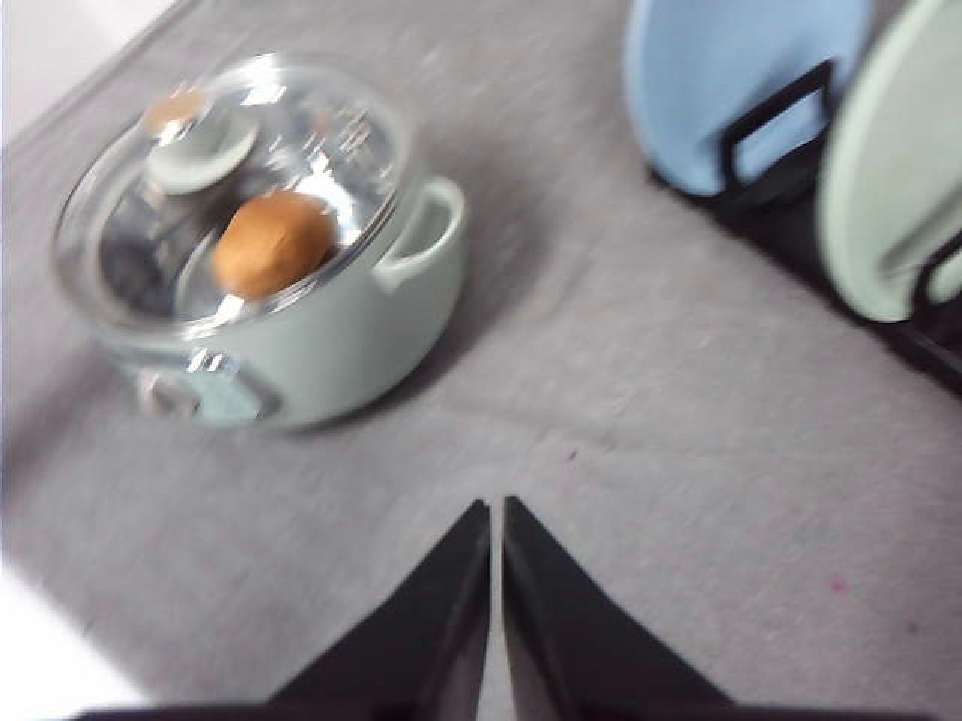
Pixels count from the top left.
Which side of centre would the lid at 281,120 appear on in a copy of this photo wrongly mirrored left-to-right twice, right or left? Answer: left
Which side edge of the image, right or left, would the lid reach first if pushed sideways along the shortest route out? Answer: left
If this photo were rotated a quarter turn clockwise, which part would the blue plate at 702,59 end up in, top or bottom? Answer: bottom
